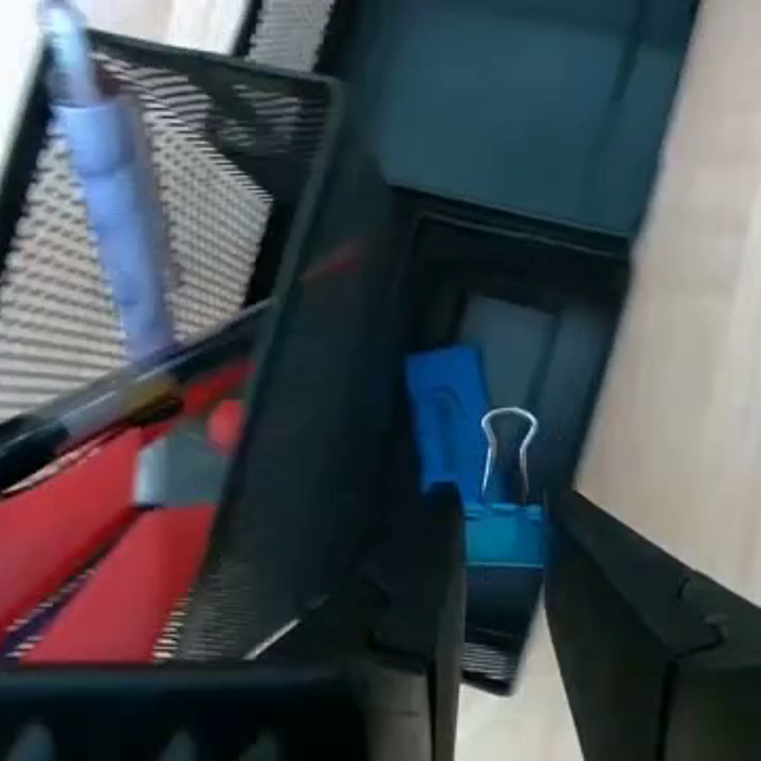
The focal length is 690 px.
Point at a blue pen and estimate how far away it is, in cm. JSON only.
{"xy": [108, 193], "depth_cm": 11.9}
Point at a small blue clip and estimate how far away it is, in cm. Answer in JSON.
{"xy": [506, 537], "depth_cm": 10.2}
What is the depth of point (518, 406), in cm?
19.1
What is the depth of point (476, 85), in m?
0.202
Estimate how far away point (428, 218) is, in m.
0.180
